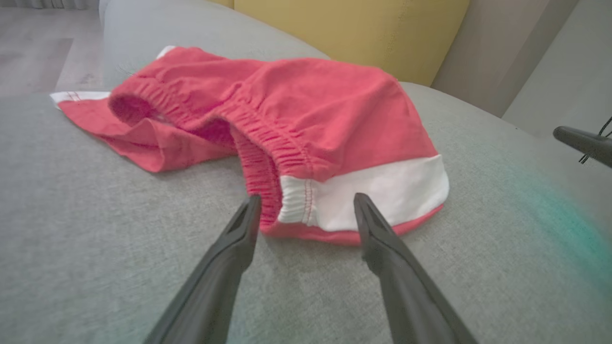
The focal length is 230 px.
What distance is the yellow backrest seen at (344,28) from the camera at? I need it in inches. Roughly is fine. 27
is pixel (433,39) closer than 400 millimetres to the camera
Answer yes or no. no
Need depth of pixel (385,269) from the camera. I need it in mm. 77
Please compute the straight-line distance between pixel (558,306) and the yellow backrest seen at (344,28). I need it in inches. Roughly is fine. 30
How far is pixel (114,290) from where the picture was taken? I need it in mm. 91
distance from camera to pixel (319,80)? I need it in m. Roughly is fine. 0.15
